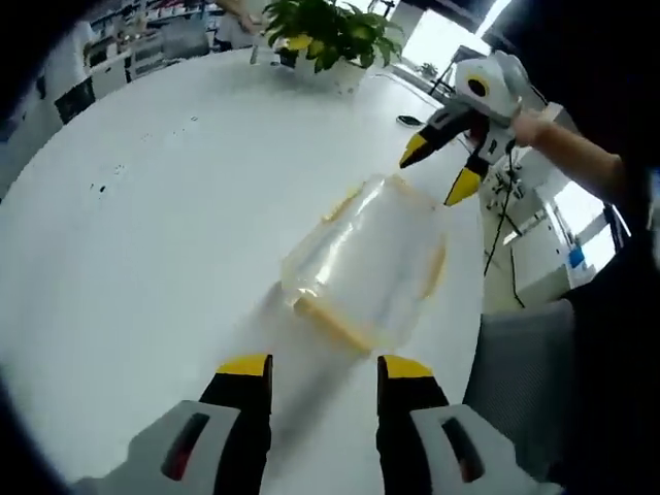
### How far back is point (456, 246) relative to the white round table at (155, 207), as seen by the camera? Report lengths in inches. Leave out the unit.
5.5

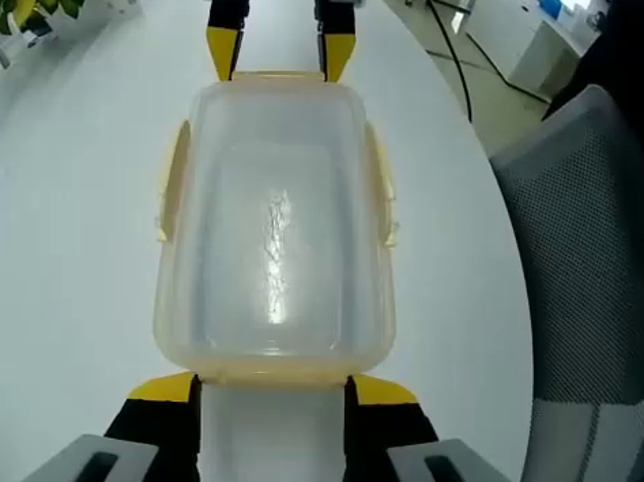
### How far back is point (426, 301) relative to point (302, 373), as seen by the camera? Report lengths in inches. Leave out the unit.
3.9

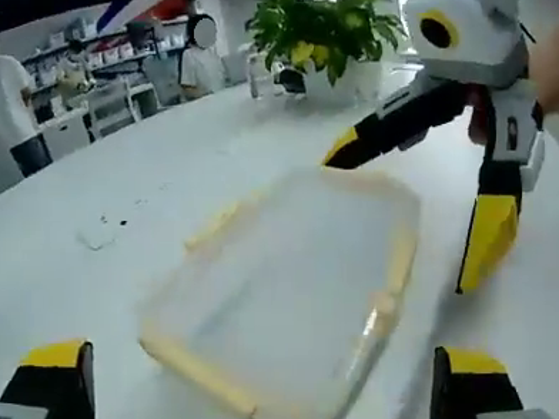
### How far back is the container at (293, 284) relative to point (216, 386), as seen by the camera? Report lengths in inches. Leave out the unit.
5.6

